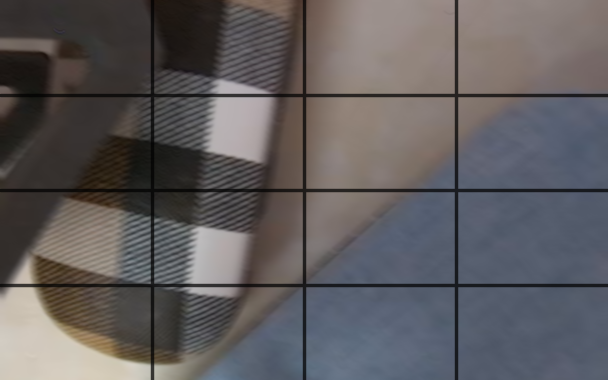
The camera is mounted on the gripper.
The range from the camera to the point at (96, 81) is 10.6 cm.
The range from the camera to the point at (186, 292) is 13.2 cm.
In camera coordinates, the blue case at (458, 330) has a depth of 12.4 cm.
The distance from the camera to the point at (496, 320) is 12.4 cm.
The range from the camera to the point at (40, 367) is 16.8 cm.
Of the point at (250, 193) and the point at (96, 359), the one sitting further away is the point at (96, 359).
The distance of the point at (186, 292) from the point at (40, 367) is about 8.0 cm.
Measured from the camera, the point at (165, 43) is 13.3 cm away.
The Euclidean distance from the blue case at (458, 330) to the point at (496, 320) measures 0.8 cm.
